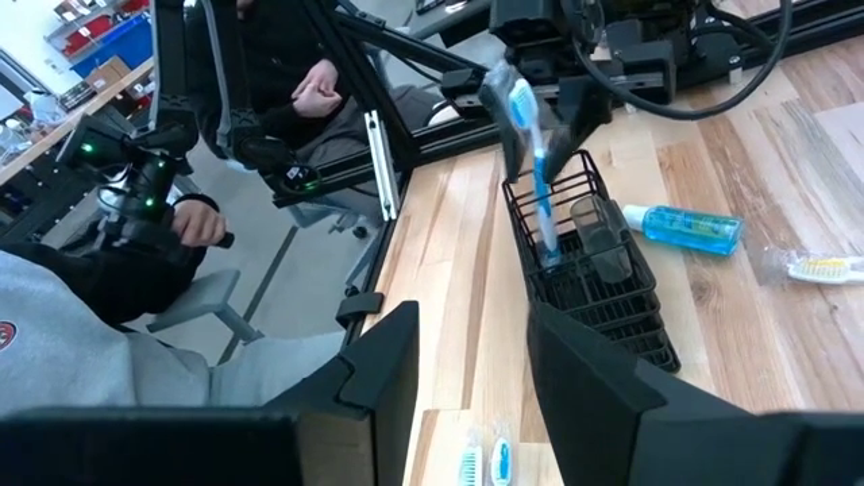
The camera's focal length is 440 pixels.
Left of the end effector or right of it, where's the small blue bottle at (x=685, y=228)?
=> right
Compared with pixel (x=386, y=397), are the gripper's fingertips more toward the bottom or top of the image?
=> top
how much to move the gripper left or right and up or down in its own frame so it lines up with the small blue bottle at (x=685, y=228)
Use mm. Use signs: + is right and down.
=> [196, 57]
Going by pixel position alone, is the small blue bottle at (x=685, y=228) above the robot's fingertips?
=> yes
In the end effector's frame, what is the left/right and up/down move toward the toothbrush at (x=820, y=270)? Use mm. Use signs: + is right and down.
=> [254, 65]
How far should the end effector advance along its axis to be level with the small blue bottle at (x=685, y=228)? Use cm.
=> 24.4
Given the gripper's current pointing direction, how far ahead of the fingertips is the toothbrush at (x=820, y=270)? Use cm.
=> 17.6
